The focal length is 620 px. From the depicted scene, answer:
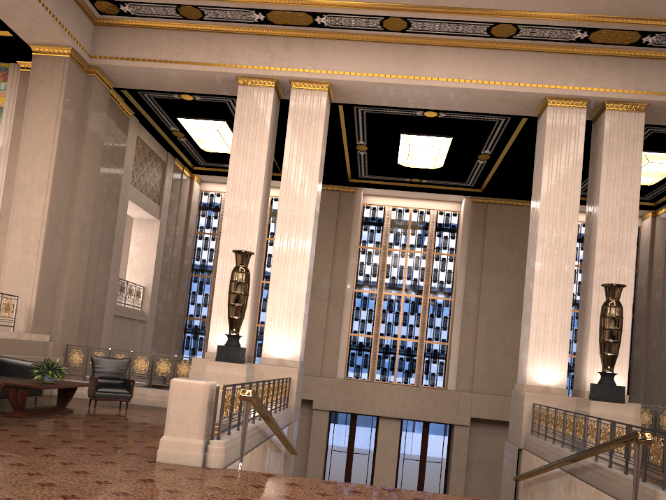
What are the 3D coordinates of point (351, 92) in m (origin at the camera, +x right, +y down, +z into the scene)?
(0.35, -3.02, 12.33)

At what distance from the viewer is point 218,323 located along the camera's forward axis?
11293 mm

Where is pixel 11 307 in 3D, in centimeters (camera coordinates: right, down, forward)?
(-553, 99, 1051)

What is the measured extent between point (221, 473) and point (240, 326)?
4.60 meters

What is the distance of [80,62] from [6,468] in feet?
30.4

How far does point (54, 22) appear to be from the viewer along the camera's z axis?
1096 cm

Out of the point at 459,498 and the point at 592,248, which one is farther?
the point at 592,248

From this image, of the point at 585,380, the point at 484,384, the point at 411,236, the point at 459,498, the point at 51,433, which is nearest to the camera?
the point at 459,498

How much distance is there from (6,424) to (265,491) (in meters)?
3.99

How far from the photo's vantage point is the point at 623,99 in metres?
11.5

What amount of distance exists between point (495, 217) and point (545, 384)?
8164mm

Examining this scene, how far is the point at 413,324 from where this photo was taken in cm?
1833

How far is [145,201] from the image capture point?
15.8m

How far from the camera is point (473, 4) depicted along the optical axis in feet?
35.5

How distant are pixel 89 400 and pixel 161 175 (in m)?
7.61

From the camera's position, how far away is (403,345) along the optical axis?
18.2 metres

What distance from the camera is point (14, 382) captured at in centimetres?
791

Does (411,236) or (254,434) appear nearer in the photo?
(254,434)

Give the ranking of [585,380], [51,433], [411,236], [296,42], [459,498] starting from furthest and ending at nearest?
[411,236] > [296,42] > [585,380] > [51,433] > [459,498]

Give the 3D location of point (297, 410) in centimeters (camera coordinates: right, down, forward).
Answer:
(-66, 294, 1111)

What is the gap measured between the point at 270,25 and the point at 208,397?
8260 millimetres

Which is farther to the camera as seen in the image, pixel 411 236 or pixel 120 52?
pixel 411 236

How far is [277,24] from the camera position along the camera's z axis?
11.9 metres
